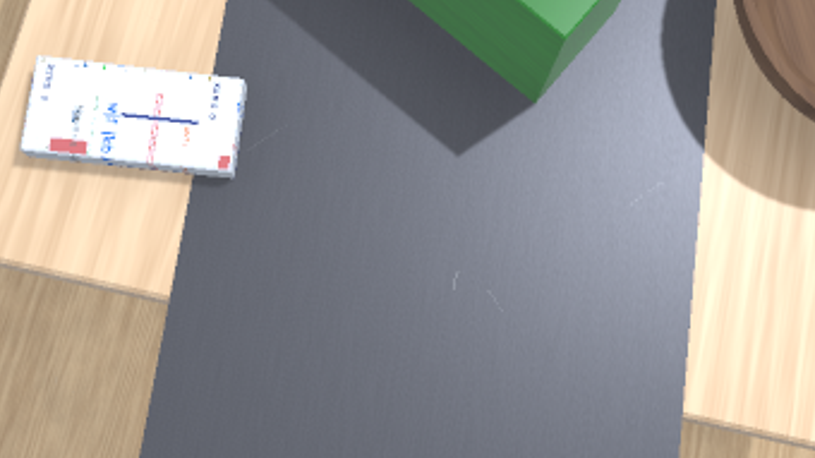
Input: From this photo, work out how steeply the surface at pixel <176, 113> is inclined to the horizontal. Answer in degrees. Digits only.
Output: 0
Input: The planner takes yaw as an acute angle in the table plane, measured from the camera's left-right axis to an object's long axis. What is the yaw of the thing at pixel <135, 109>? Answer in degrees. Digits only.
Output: 6
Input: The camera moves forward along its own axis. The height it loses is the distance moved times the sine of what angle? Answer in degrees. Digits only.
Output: 79
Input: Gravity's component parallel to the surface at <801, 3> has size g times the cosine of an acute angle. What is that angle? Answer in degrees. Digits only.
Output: 90
